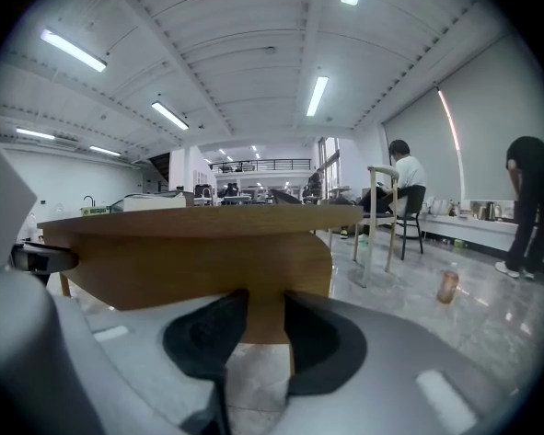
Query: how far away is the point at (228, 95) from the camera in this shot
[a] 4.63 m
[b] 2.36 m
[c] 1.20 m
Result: [b] 2.36 m
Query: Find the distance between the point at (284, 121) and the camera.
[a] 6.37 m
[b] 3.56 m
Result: [b] 3.56 m
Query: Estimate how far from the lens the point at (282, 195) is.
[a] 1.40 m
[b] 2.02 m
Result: [a] 1.40 m
